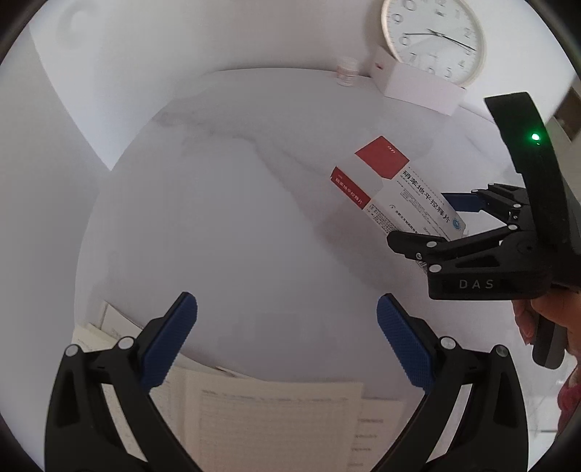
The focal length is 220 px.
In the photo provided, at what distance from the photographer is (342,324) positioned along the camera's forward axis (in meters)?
0.18

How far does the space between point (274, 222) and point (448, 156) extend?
12.14 inches

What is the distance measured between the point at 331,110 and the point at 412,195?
20.4 centimetres

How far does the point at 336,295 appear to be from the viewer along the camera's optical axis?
0.628 ft

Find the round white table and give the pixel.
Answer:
(225, 203)

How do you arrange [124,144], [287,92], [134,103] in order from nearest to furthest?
[287,92]
[134,103]
[124,144]

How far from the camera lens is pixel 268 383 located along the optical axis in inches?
6.11

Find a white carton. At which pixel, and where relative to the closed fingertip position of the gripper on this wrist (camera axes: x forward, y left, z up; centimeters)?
[418, 85], offset (16.2, -24.7, 31.7)

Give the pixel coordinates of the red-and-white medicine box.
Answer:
(395, 191)

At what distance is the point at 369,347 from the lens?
173 millimetres

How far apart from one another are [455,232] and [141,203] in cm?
32.6

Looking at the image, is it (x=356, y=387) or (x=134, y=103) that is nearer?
(x=356, y=387)

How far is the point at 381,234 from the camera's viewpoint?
0.22 metres

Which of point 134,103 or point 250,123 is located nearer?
point 250,123

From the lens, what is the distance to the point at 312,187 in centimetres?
23.5

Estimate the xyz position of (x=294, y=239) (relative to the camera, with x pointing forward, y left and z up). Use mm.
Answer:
(210, -7, -3)

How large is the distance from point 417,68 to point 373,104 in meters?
0.12

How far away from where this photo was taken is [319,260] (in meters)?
0.20

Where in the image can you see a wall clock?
(433, 36)

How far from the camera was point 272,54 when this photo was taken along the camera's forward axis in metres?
0.33

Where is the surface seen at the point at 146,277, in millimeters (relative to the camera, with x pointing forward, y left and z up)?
(188, 139, -41)
